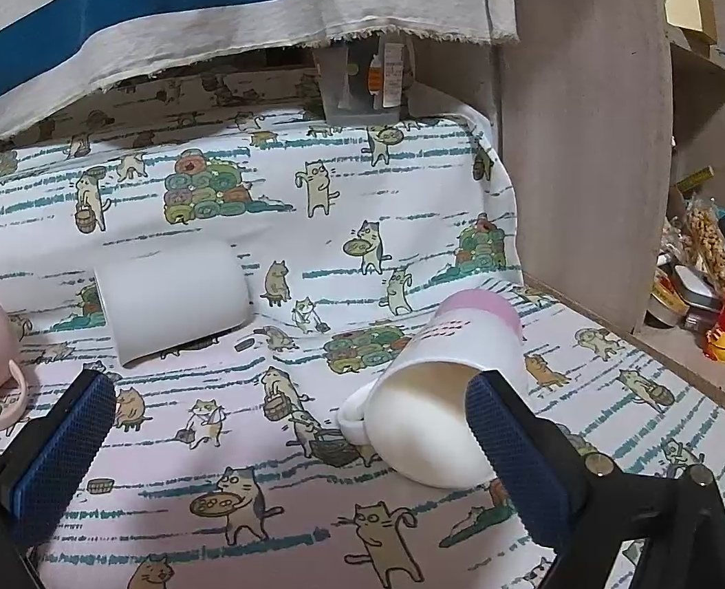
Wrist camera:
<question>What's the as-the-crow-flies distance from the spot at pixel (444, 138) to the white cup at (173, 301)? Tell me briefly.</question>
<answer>Around 29.4cm.</answer>
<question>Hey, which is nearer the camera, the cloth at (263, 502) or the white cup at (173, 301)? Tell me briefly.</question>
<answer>Closer: the cloth</answer>
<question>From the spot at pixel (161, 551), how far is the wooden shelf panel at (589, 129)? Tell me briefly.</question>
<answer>That's roughly 41.2cm.</answer>
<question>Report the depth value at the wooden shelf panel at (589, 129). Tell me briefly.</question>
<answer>The camera is 30.4cm from the wooden shelf panel at (589, 129).</answer>
